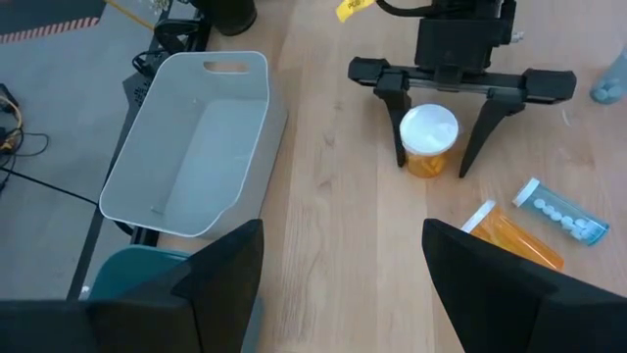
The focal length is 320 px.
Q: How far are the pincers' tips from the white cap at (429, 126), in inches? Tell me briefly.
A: I'd put it at 7.1 inches.
